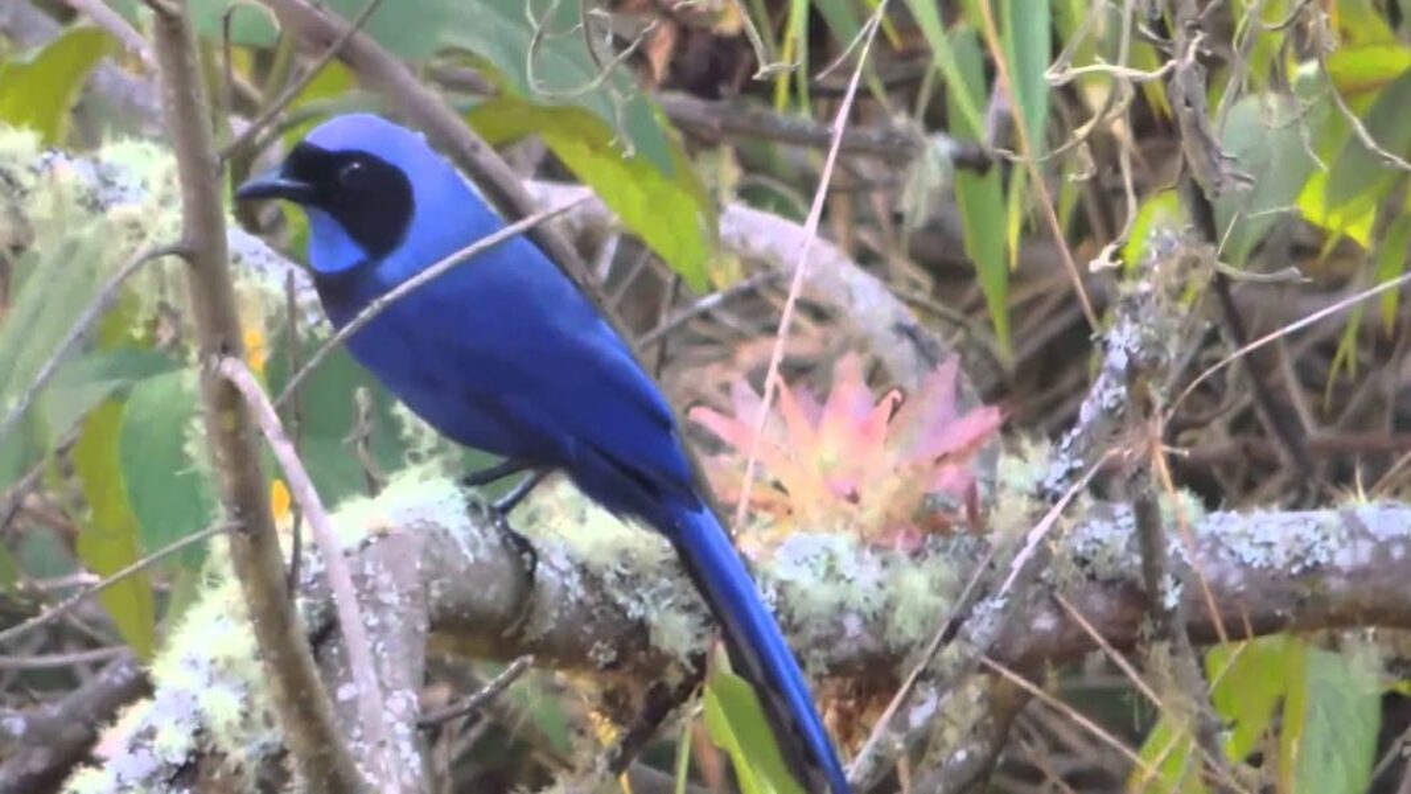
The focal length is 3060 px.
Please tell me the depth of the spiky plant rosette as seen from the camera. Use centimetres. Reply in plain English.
Its depth is about 108.1 cm.

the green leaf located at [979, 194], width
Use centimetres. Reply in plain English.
My estimate is 1.8 cm.

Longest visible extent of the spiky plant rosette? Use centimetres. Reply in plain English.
Looks like 10.2 cm.

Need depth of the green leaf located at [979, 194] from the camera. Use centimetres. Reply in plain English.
The green leaf located at [979, 194] sits about 123.7 cm away.

